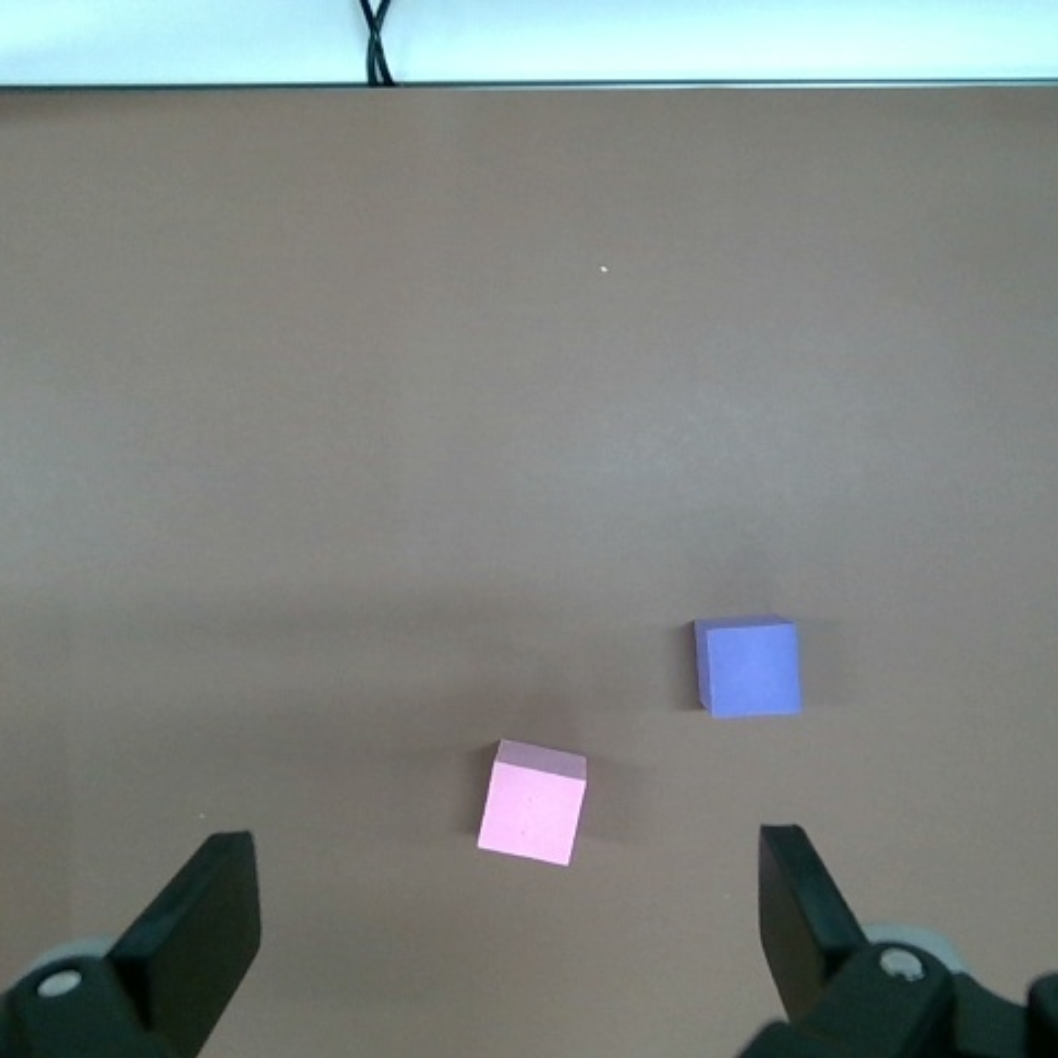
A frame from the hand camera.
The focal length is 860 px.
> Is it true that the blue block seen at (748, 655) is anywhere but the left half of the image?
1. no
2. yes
2.
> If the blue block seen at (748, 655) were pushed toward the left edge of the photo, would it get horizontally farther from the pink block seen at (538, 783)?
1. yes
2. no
2.
